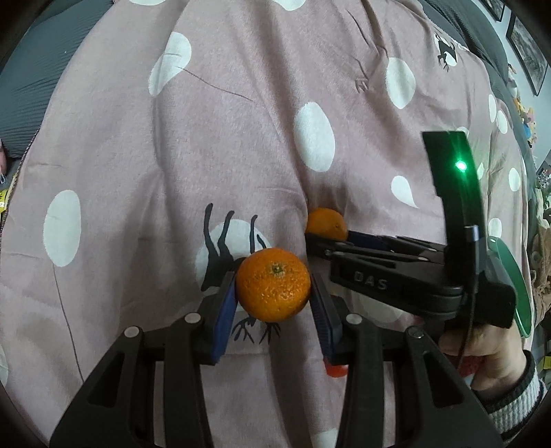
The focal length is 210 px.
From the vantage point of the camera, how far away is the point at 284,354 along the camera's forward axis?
0.131 m

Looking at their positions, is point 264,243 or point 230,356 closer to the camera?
point 230,356

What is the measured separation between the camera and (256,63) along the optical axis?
0.160 metres

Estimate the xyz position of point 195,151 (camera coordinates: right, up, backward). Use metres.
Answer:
(-0.058, 0.054, -0.139)

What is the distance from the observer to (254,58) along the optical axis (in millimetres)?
158

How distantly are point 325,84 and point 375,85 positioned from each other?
0.070m

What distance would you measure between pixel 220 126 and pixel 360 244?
0.161 meters

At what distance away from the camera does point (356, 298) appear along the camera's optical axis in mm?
188

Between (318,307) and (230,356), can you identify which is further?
(230,356)

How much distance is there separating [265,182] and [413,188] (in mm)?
288

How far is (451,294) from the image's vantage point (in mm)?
68

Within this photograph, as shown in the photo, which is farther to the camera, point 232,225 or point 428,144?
point 232,225

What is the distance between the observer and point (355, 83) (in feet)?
0.673

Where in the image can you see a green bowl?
(516, 281)

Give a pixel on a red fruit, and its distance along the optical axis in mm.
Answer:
(335, 370), 126 mm

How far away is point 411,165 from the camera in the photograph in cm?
28.8

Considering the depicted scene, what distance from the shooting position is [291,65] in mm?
168

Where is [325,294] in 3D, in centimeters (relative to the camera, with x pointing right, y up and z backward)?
(2.4, -3.3, -9.6)

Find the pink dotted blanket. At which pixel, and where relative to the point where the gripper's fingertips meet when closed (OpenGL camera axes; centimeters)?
[241, 137], offset (-2.8, 10.6, -2.9)

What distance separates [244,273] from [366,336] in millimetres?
67
